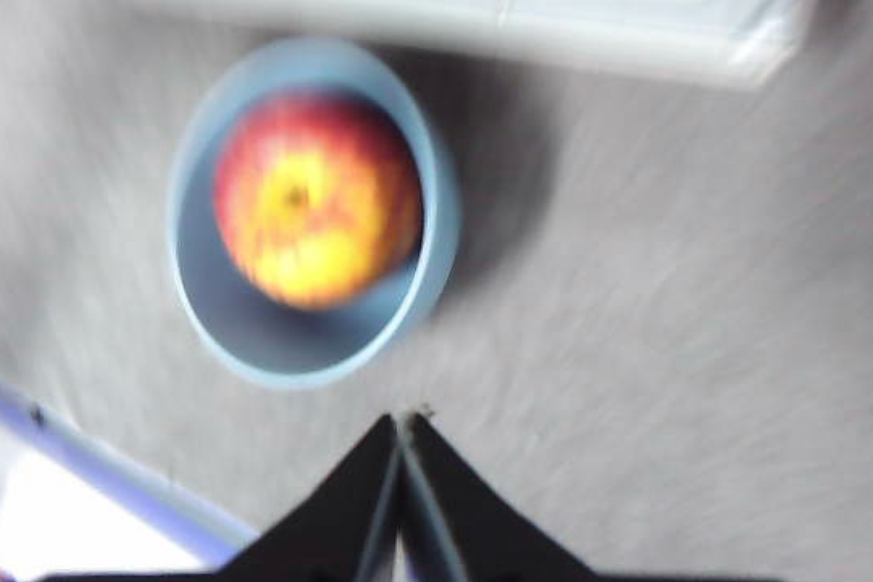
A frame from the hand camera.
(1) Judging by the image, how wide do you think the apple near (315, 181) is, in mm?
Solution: 75mm
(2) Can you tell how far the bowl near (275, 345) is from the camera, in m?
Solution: 0.288m
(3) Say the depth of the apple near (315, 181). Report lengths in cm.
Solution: 25.0cm
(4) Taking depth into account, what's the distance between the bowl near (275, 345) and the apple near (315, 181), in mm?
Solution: 74mm
